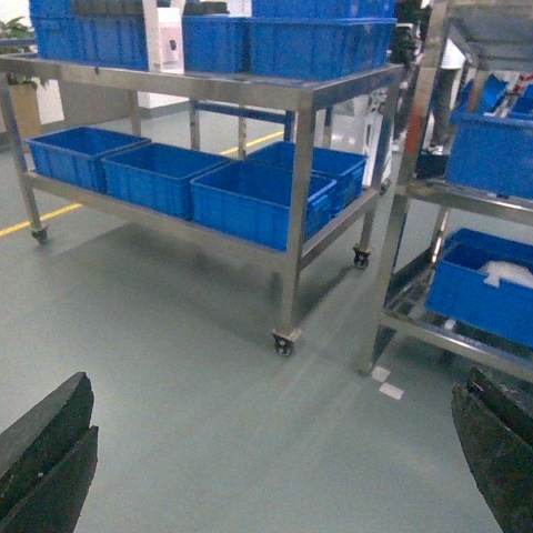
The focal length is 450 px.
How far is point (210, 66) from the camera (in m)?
1.55
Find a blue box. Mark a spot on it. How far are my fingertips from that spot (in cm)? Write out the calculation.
Where the fingertips would meet: at (280, 379), depth ≈ 10.0 cm
Blue box: at (530, 160), depth ≈ 104.3 cm
Forward = object depth - fingertip depth = 104.3 - 10.0 = 94.3 cm
Right of the fingertips ≈ 66.6 cm
Down from the fingertips ≈ -29.8 cm
Straight-line distance = sqrt(forward^2 + right^2 + down^2) = sqrt(94.3^2 + 66.6^2 + (-29.8)^2) = 119.2 cm
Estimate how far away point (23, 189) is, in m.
2.13
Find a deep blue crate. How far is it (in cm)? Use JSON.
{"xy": [68, 156], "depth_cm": 188.2}
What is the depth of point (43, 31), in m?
1.85
